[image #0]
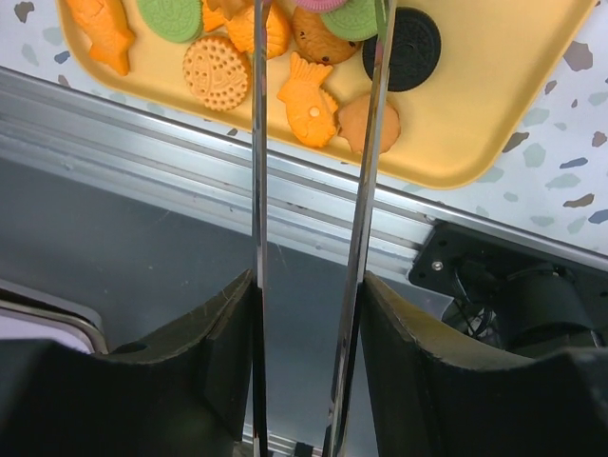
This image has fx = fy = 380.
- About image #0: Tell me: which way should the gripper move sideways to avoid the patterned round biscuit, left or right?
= right
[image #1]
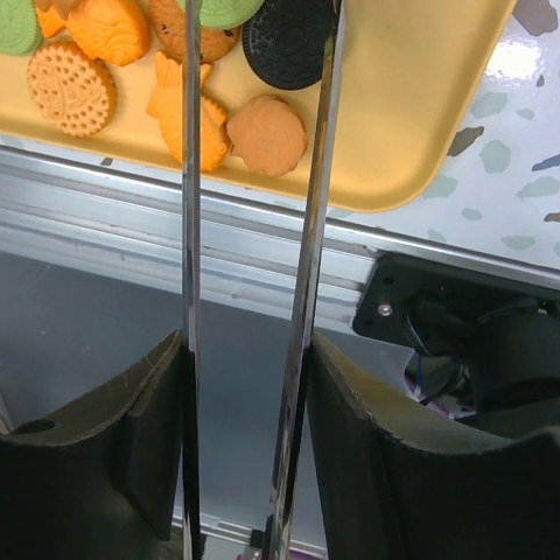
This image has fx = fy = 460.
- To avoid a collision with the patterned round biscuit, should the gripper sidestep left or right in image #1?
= right
